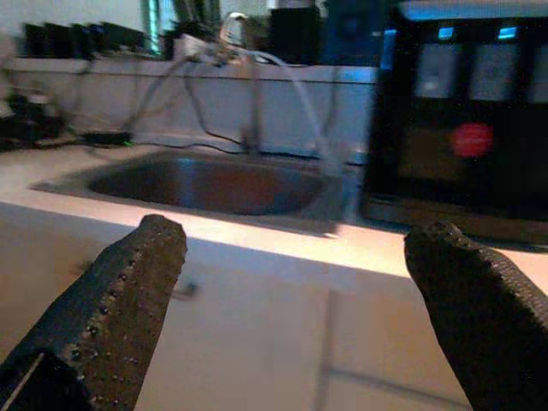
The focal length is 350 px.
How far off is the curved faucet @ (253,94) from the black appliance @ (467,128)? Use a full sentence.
Between the black appliance @ (467,128) and the curved faucet @ (253,94), the distance is 20.1 inches.
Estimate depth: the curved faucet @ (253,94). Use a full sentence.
From the lens, the curved faucet @ (253,94) is about 32.6 inches away.
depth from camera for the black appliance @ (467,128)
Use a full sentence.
The distance between the lens and the black appliance @ (467,128) is 17.9 inches.
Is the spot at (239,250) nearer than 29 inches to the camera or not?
Yes.
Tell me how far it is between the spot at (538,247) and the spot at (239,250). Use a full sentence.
The straight-line distance between the spot at (538,247) and the spot at (239,250) is 15.1 inches.
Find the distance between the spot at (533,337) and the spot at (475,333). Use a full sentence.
The direct distance between the spot at (533,337) and the spot at (475,333) works out to 0.6 inches.
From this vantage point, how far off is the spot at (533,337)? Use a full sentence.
The camera's distance to the spot at (533,337) comes out to 2.5 inches.
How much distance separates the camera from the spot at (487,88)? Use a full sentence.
Along the camera's viewing axis, the spot at (487,88) is 16.9 inches out.
